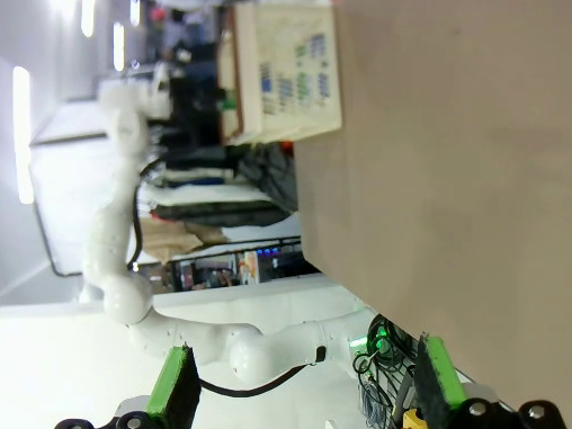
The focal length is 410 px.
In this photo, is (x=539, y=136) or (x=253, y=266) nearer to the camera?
(x=539, y=136)

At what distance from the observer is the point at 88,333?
67.53 inches

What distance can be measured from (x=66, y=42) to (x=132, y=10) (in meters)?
0.791

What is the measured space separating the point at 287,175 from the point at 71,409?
1564mm

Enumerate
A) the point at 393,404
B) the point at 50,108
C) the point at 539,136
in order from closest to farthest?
the point at 539,136
the point at 393,404
the point at 50,108

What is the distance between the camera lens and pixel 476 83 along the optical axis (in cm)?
40.0

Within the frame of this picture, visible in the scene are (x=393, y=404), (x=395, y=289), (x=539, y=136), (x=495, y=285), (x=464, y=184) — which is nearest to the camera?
(x=539, y=136)

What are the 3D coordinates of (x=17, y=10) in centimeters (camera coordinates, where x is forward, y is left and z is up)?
(264.3, 225.2, 171.9)

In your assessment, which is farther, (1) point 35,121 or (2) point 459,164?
(1) point 35,121

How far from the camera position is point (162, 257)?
6.256ft

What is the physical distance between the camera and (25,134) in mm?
2593

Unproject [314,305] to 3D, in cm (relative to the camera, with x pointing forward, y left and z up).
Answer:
(193.2, -13.7, -43.5)

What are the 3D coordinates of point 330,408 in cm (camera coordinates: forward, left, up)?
(197.5, -22.9, -100.5)

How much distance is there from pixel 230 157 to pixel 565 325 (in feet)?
5.588

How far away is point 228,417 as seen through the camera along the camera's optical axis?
188.3 centimetres

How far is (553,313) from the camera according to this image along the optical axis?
322mm

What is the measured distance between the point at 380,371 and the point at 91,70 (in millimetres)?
3967

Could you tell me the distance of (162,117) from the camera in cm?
95.2

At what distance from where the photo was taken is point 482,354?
429 millimetres

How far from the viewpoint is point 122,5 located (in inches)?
146.18

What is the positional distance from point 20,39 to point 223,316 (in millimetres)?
2810

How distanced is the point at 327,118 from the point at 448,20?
381mm

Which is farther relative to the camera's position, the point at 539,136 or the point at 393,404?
the point at 393,404
